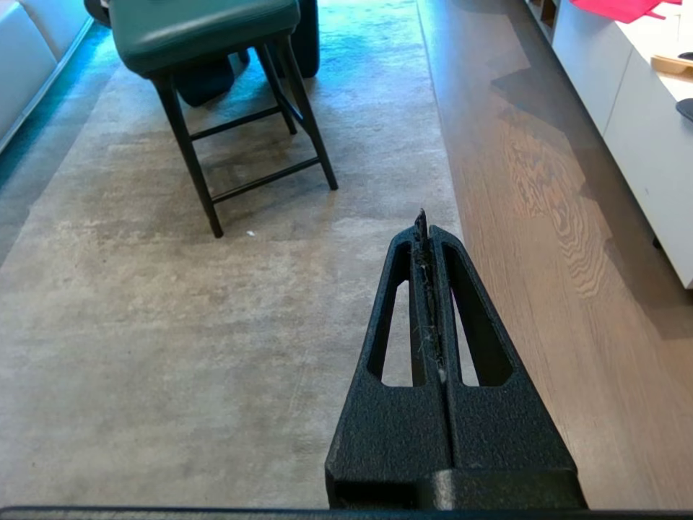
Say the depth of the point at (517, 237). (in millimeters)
1323

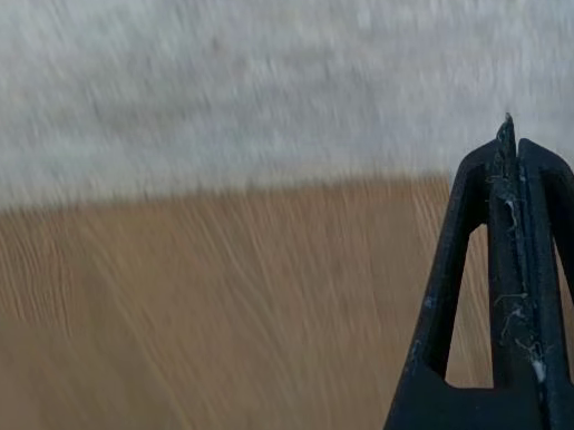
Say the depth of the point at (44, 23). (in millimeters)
491

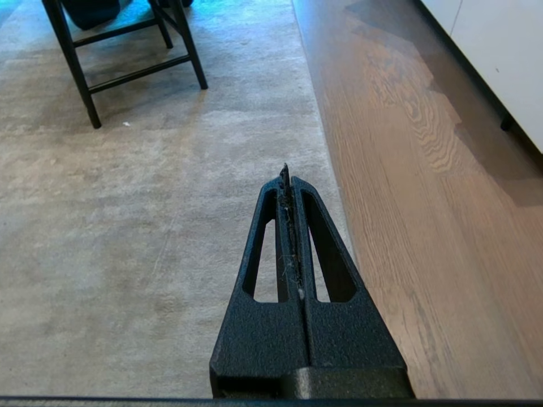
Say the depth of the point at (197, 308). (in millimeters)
802

